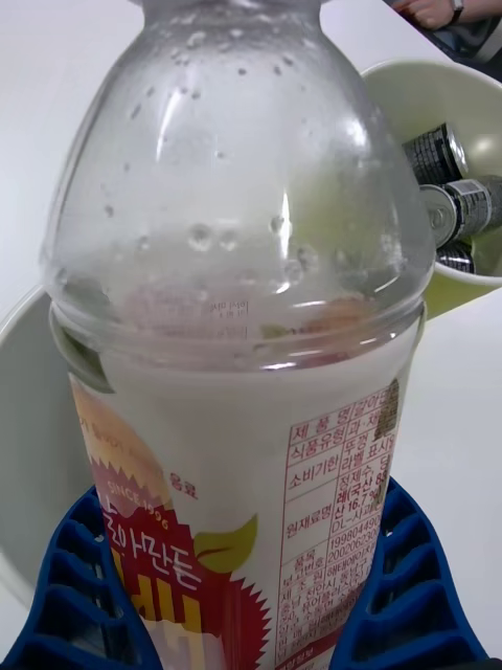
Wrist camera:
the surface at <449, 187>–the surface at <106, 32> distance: 55.1 centimetres.
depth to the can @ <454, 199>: 31.9 centimetres.
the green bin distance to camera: 35.2 centimetres.
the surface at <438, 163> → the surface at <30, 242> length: 42.0 centimetres.
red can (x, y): Can't see any red can.
